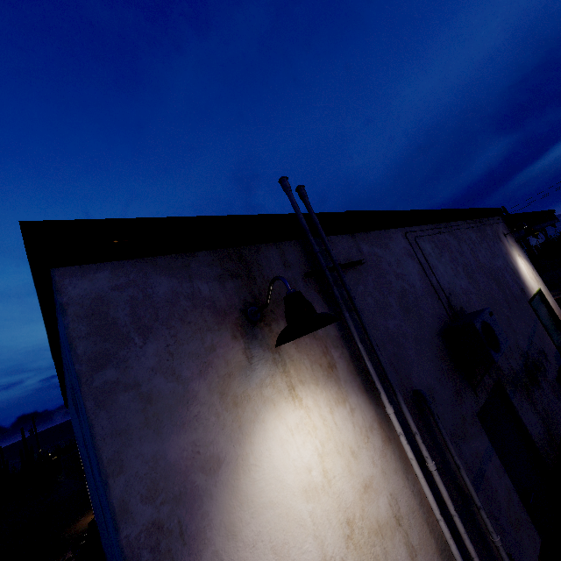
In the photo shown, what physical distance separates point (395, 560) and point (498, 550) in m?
1.33

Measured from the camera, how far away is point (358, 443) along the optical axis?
2.29 meters

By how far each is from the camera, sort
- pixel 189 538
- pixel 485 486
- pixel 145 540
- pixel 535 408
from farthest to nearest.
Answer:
pixel 535 408
pixel 485 486
pixel 189 538
pixel 145 540

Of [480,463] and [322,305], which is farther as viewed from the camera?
[480,463]

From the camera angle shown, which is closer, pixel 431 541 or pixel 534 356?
pixel 431 541

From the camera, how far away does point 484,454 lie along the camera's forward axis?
3.20 m

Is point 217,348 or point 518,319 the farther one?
point 518,319

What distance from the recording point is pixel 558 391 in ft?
17.5

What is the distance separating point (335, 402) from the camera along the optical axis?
7.63ft

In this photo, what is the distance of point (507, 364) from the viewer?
454 cm

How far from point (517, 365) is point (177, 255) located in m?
5.69

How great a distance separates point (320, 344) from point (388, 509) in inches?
53.3

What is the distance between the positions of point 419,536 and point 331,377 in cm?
141

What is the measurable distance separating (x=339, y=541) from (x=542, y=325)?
7257 millimetres

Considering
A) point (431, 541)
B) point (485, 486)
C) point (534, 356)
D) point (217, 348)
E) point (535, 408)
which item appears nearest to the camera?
point (217, 348)

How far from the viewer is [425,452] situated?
2510 mm

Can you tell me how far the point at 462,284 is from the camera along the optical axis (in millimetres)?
4809

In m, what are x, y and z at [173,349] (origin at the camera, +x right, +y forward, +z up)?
(-0.68, 1.79, -0.44)

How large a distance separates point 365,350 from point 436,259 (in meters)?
2.89

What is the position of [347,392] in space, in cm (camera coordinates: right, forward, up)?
(58, 244, -97)

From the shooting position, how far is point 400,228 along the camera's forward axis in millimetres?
4328

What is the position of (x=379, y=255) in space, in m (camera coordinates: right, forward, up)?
(1.29, 3.66, 0.33)

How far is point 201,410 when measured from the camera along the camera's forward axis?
1.73 metres
